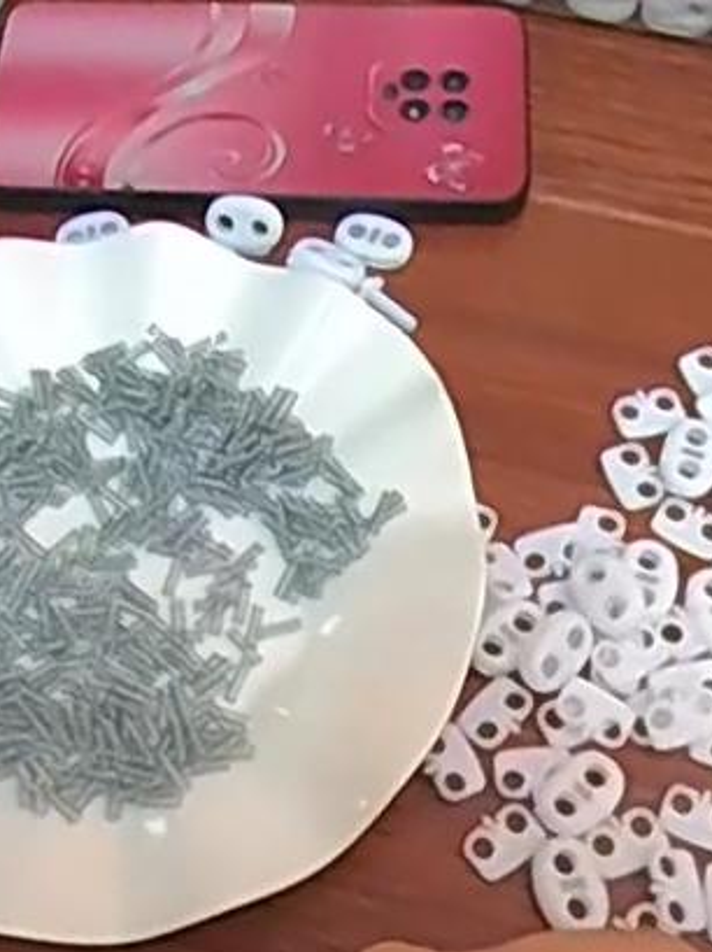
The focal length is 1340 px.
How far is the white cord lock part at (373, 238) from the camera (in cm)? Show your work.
Edge pixels: (333, 241), (414, 241)
True span ~ 2.4 cm
Span in the image = 414 - 333 = 81 px
Distance = focal length * true span / span in the image = 1340 * 2.4 / 81 = 39.7 cm
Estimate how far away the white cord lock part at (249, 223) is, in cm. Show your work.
Edge pixels: (204, 226), (284, 226)
True span ~ 2.3 cm
Span in the image = 284 - 204 = 80 px
Distance = focal length * true span / span in the image = 1340 * 2.3 / 80 = 38.5 cm
